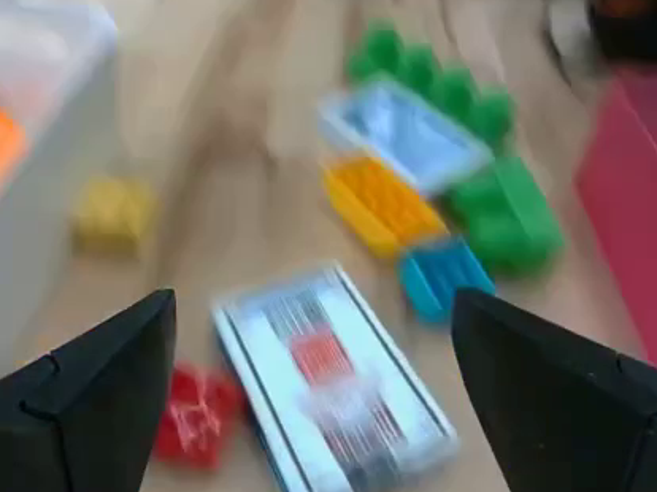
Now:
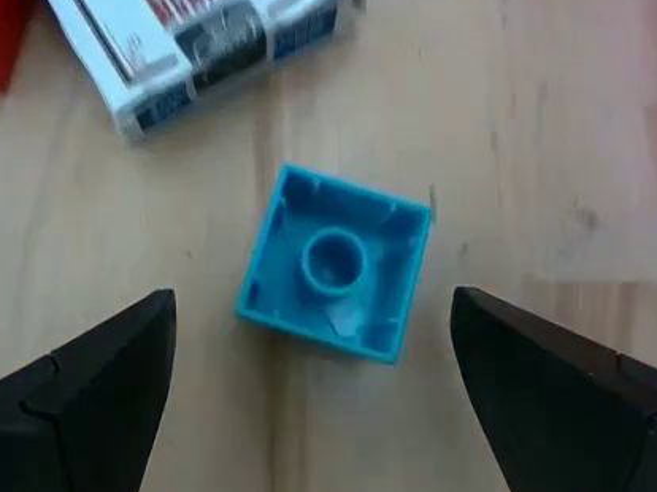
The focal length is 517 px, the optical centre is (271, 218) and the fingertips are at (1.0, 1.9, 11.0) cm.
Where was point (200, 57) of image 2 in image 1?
out of view
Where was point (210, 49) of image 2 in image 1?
[368, 488]
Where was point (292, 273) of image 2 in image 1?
out of view
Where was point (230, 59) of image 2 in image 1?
out of view
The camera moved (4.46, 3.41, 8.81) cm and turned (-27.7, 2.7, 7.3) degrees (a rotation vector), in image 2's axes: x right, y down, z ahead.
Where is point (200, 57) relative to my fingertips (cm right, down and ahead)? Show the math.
Same point in image 1: out of view, so can't triangulate
Depth ≈ 11.6 cm
Right of the camera = (x - centre x) × depth / focal length = (200 - 271) × 11.6 / 517 = -1.6 cm
Down from the camera = (y - centre y) × depth / focal length = (57 - 218) × 11.6 / 517 = -3.6 cm
From the fingertips = (right, down, depth) - fingertips = (-1.6, -3.6, 11.6) - (1.0, 1.9, 11.0) = (-2.6, -5.5, 0.6) cm
Is that point where the fingertips would close? no
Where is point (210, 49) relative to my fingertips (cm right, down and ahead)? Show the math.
Same point in image 1: (368, 488)
Lens distortion: small
Corrected for the turn = (368, 488) rotated by (27.7, -2.7, -7.3) degrees = (348, 206)
Parallax in y = 206 - 49 = 157 px
Pixels from centre = 206 - 218 = -12 px
Depth = (focal length × move down - pixels from centre × move ahead) / parallax = (517 × 3.41 - (-12) × 8.81) / 157 = (1762.97 - (-105.72)) / 157 = 1868.69 / 157 = 11.9 cm
Right of the camera = (x - centre x) × depth / focal length = (210 - 271) × 11.9 / 517 = -1.4 cm
Down from the camera = (y - centre y) × depth / focal length = (49 - 218) × 11.9 / 517 = -3.9 cm
From the fingertips = (right, down, depth) - fingertips = (-1.4, -3.9, 11.9) - (1.0, 1.9, 11.0) = (-2.4, -5.8, 0.9) cm
Is that point where the fingertips would close? no
